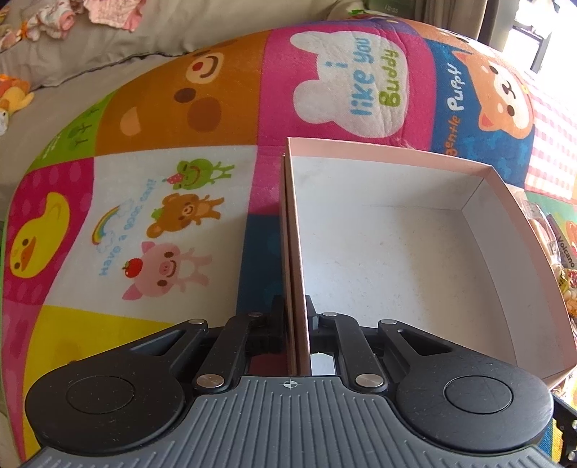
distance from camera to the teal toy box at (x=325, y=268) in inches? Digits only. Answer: not found
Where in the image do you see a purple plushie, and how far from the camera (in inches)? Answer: no purple plushie in view
Give me the range from the camera to the cartoon play mat at (x=152, y=223). Report lengths in inches. Digits only. Answer: 8.6
At what distance from the camera does the pink box at (x=397, y=252) appear in inches? Digits only. Answer: 7.6
Quick one: depth of the point at (x=140, y=244) in inches? Digits only. Answer: 7.9
I'm wondering how far the point at (x=185, y=293) is from the point at (x=248, y=335). Report lengths in inches. Digits only. Answer: 3.9
